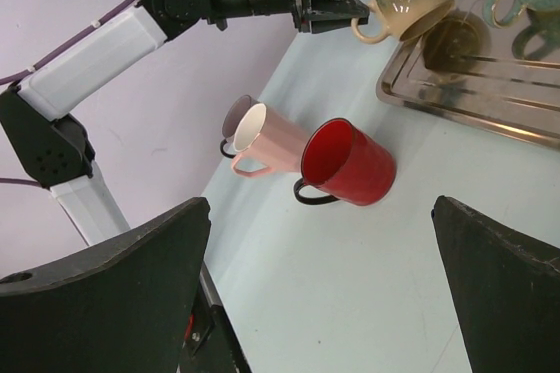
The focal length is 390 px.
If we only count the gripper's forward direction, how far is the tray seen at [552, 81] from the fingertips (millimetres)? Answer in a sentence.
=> Projected onto the approach axis, the distance from the fingertips to the tray seen at [552, 81] comes to 222 millimetres.
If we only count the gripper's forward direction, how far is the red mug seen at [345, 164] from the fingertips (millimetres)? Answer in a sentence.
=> Projected onto the approach axis, the distance from the fingertips to the red mug seen at [345, 164] comes to 187 millimetres.
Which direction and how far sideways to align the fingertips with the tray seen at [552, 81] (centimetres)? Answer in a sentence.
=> Lining my fingers up with the tray seen at [552, 81] takes a sideways move of 22.8 centimetres right.
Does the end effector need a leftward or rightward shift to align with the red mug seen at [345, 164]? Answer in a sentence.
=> The red mug seen at [345, 164] is positioned to the gripper's right.
